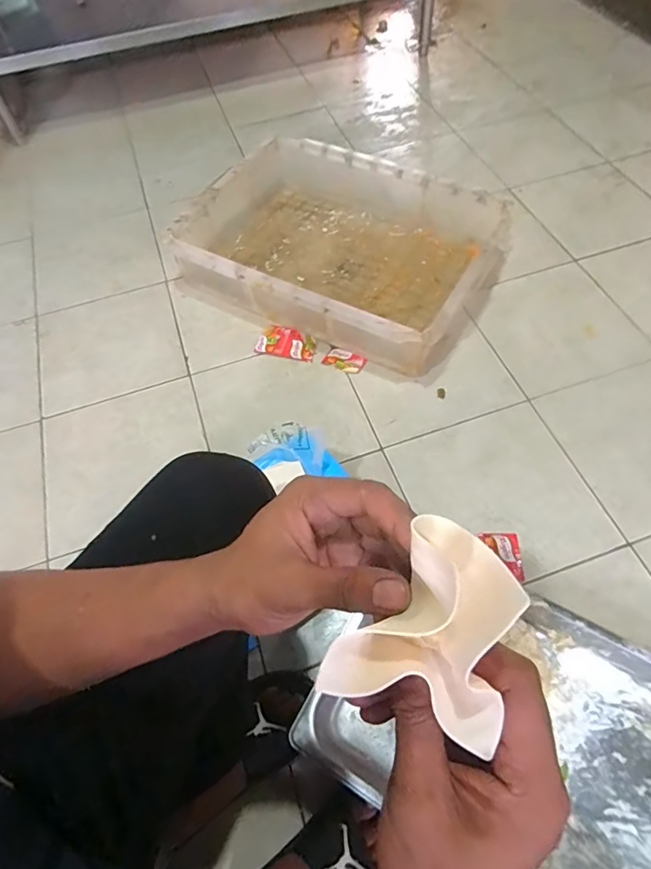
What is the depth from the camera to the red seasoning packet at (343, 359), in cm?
100.3
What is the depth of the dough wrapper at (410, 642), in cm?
20.0
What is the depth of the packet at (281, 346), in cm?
103.4
